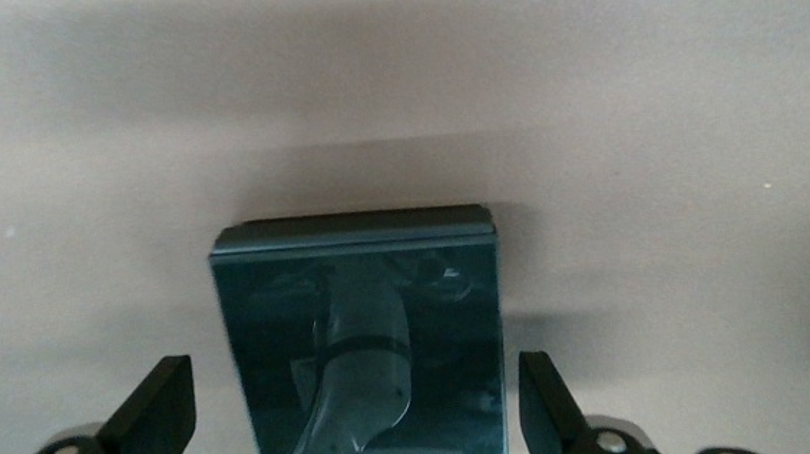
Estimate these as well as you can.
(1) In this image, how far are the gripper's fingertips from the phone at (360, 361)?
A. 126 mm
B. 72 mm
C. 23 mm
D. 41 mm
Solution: C. 23 mm
